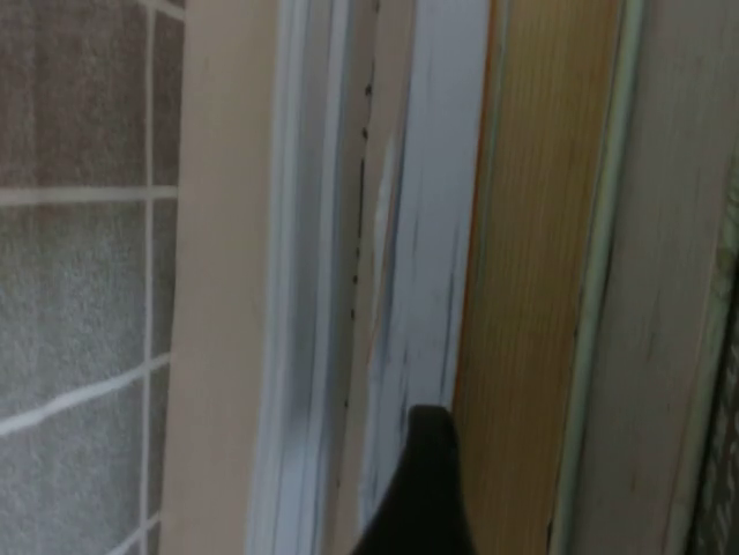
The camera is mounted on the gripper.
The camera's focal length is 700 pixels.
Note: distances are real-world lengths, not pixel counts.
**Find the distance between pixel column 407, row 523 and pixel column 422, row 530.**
0.2 centimetres

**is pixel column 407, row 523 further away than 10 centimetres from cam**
No

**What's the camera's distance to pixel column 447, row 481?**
8.7 centimetres

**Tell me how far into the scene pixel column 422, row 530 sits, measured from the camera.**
7.6 centimetres

